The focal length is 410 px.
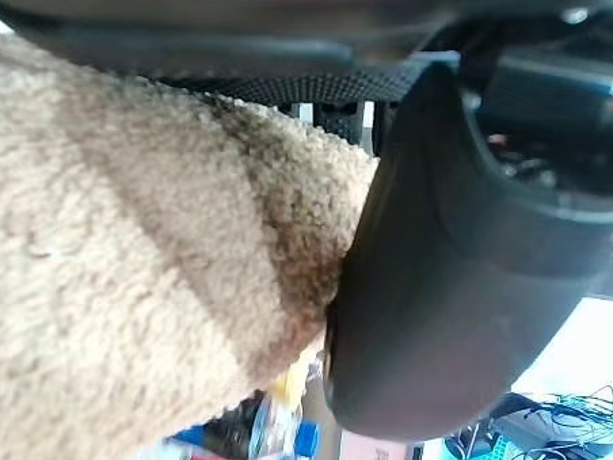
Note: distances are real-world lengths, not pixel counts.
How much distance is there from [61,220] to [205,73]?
0.037 meters

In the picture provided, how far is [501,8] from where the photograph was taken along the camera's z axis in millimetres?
49

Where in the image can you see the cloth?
[69,292]

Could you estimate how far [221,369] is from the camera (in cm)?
7.3

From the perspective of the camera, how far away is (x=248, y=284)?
2.98 inches

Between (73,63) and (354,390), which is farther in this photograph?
(354,390)

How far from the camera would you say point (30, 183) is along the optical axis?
0.073m

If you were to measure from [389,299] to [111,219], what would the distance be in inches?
2.03

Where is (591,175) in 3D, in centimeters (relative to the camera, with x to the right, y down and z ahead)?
(3.6, -0.7, 5.2)

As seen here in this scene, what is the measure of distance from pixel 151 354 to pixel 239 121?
47mm

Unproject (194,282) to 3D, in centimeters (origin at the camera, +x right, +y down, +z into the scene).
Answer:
(-1.9, 0.9, 7.2)

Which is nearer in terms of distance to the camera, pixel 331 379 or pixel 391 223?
pixel 391 223

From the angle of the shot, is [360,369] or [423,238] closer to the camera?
[423,238]

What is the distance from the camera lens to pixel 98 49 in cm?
5.8

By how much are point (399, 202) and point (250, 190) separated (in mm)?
30

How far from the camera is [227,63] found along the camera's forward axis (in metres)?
0.060

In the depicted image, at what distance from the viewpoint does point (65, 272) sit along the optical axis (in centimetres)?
6.9

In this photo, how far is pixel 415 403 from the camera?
0.084m
